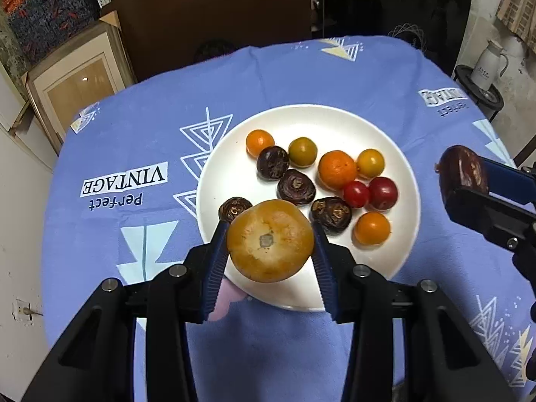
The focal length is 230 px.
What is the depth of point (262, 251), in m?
0.098
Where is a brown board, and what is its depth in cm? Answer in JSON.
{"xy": [256, 2], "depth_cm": 77.6}
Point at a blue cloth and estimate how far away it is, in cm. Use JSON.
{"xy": [262, 357], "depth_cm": 18.1}
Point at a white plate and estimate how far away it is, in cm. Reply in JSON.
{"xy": [228, 174], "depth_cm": 28.0}
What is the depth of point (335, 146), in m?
0.304
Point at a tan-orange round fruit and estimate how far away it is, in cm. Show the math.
Position in the image: (270, 237)
Endpoints: (232, 261), (309, 222)
Apparent size = √((309 − 232)² + (261 − 222)²) = 86 px
Actual size ≈ 4.0 cm
Distance = focal length × actual size / apparent size = 230 × 4.0 / 86 = 10.7 cm
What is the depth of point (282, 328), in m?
0.198
